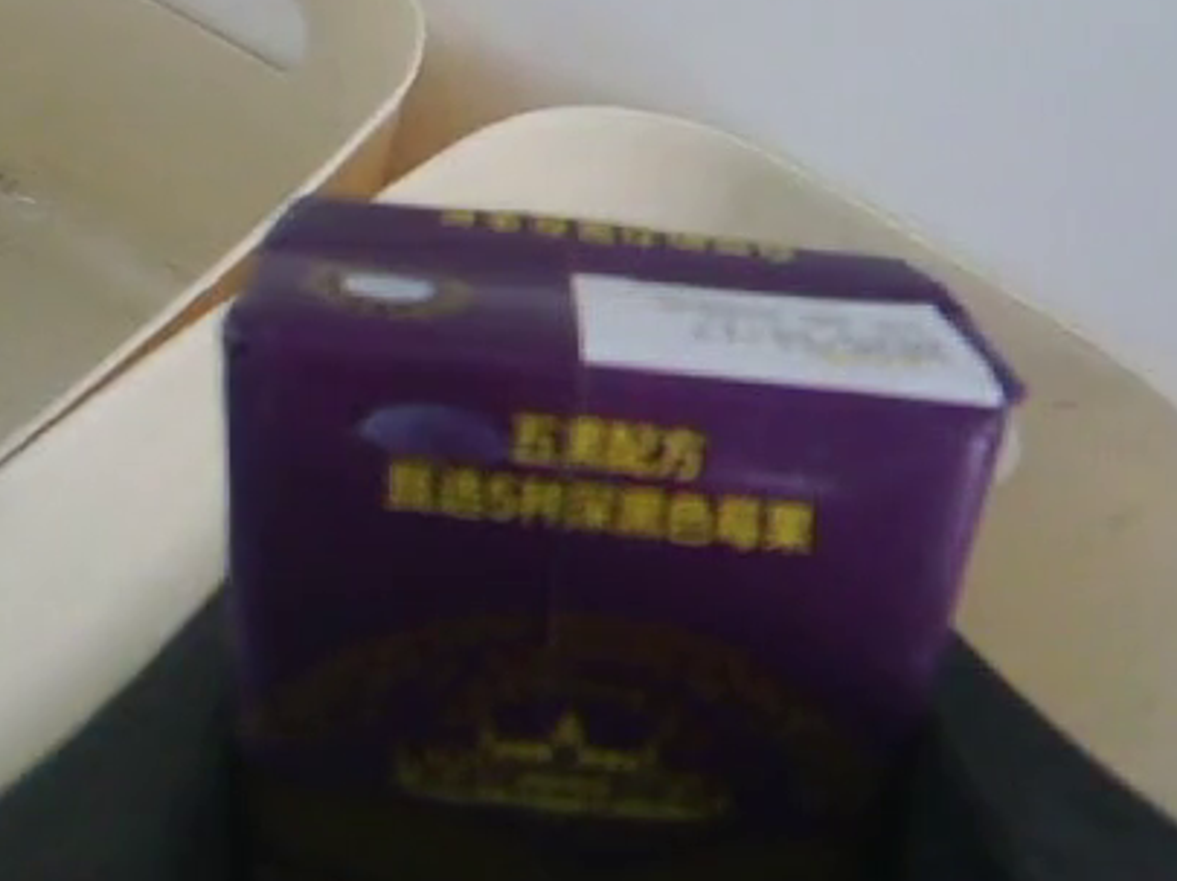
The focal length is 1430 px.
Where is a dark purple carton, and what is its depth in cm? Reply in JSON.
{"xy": [608, 501], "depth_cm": 7.7}
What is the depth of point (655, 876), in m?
0.071
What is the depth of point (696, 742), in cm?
8.2
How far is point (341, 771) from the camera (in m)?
0.082
